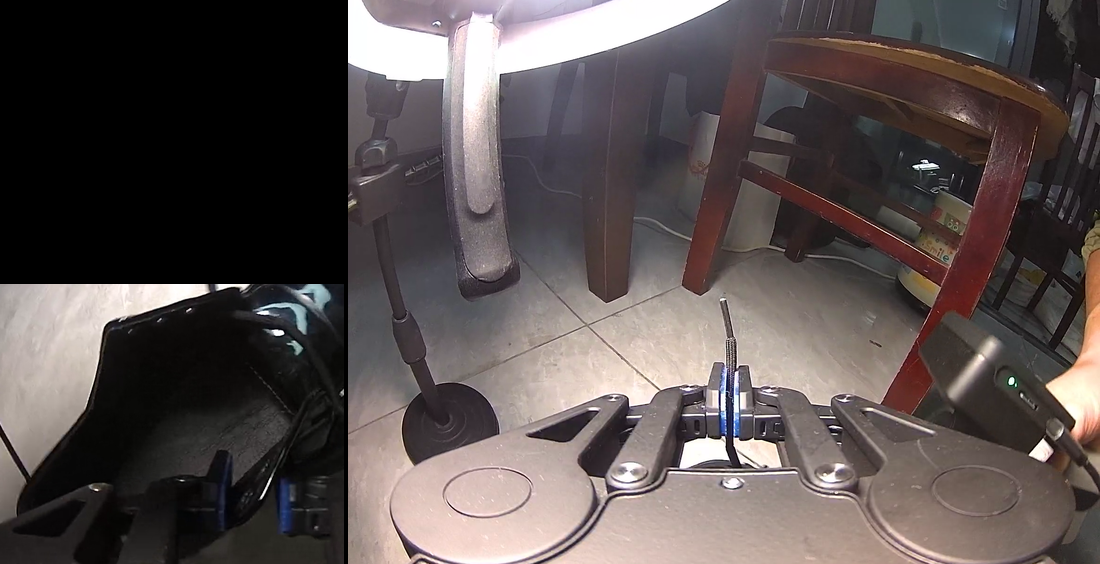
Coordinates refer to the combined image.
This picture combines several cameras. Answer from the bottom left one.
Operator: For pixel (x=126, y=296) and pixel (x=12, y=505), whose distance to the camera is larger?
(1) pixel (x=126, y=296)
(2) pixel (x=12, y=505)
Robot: (2) pixel (x=12, y=505)
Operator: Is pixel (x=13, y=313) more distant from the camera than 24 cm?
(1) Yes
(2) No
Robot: (1) Yes
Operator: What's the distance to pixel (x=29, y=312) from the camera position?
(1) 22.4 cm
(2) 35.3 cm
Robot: (2) 35.3 cm
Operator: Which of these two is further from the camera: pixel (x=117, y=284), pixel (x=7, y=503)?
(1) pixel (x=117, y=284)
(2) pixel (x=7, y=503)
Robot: (2) pixel (x=7, y=503)
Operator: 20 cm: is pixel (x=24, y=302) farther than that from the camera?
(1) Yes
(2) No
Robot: (1) Yes
